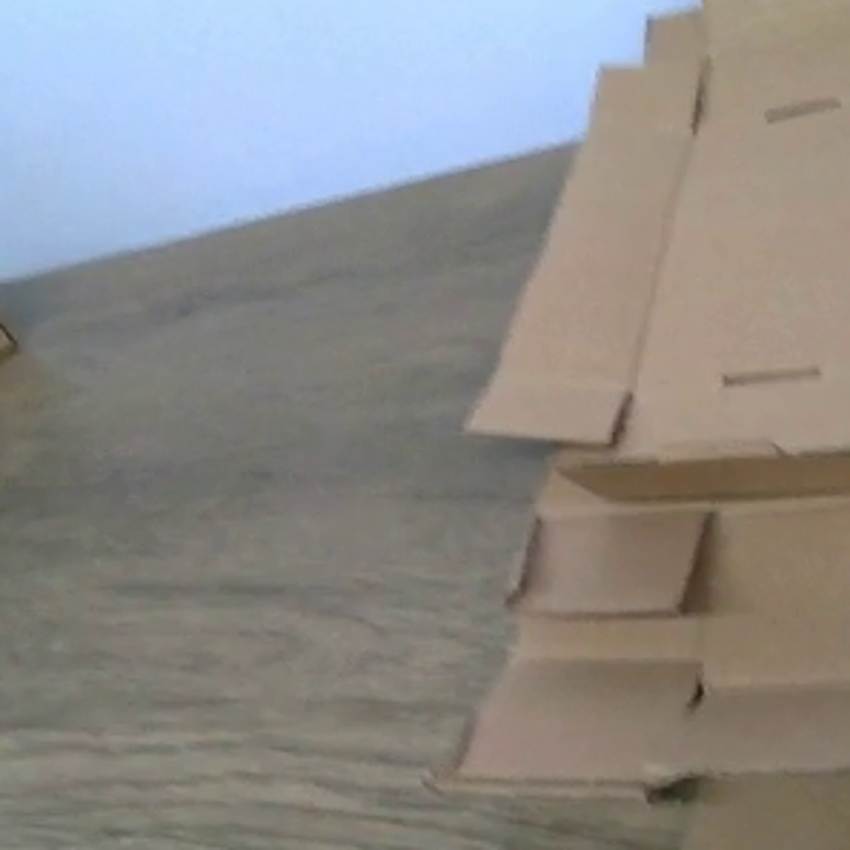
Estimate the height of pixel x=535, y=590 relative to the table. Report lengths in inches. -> about 0.7 in
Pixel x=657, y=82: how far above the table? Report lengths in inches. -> about 1.2 in
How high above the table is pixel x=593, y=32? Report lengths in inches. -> about 1.5 in
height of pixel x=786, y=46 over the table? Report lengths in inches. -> about 1.0 in
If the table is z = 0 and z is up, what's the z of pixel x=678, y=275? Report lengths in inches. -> about 0.6 in
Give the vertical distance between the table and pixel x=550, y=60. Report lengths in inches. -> about 1.2 in
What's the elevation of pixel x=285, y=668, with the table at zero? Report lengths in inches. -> about 0.0 in
